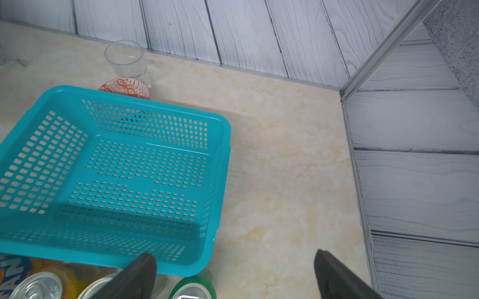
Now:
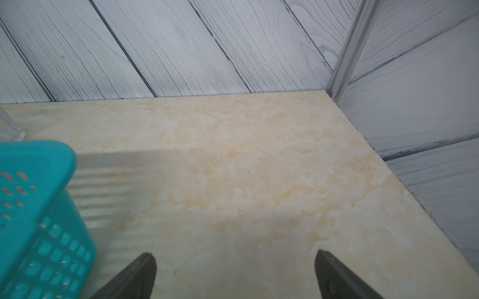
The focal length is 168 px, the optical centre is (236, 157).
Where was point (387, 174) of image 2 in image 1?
[346, 157]
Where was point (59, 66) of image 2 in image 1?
[162, 27]
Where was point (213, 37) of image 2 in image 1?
[276, 36]
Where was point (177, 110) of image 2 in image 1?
[239, 83]
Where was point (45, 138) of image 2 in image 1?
[164, 86]
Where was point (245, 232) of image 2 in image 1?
[272, 165]
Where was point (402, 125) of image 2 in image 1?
[371, 132]
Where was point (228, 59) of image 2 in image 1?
[281, 53]
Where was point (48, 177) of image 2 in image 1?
[225, 131]
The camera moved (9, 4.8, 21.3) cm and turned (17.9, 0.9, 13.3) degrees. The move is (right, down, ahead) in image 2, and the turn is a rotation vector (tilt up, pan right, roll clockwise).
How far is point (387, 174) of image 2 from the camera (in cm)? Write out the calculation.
Match in image 1: (346, 157)
Lens distortion: small
With the camera's turn undone = (346, 157) rotated by (-17.9, -0.9, -13.3) degrees = (348, 184)
Disparity in x = 348 - 387 = -39 px
Pixels from centre = 348 - 236 = 112 px
Depth = (focal length × move right - pixels from centre × move ahead) / disparity = (168 × 9 - 112 × 21.3) / (-39) = (1512 - 2385.6) / (-39) = -873.6 / (-39) = 22.4 cm
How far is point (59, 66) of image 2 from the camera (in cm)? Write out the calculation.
Match in image 1: (162, 27)
Lens distortion: small, but non-square pixels can throw off triangulation
Depth ≈ 35.2 cm
